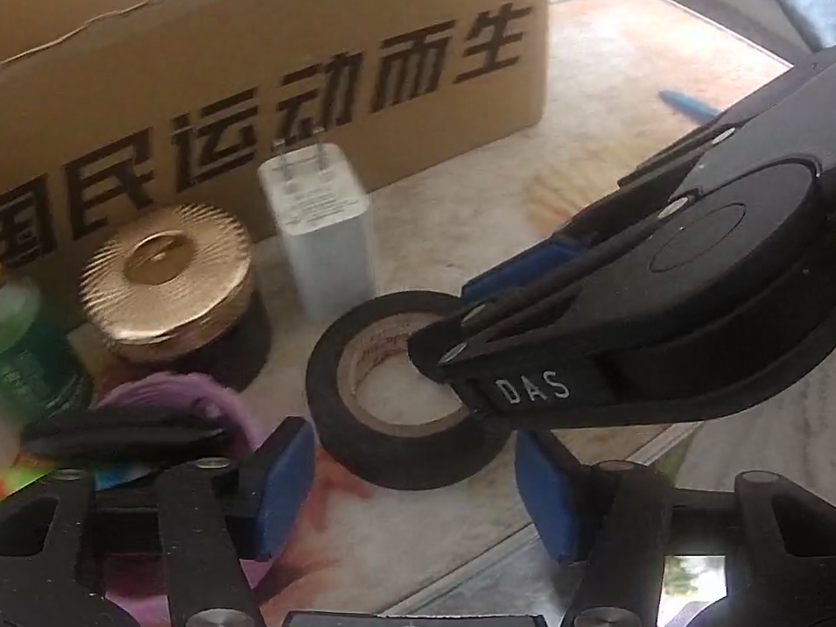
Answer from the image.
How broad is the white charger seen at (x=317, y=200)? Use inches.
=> Something like 1 in.
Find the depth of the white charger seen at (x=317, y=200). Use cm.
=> I'd estimate 20 cm.
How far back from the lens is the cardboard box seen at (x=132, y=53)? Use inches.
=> 7 in from the camera.
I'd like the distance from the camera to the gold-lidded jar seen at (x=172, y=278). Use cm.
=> Roughly 19 cm from the viewpoint.
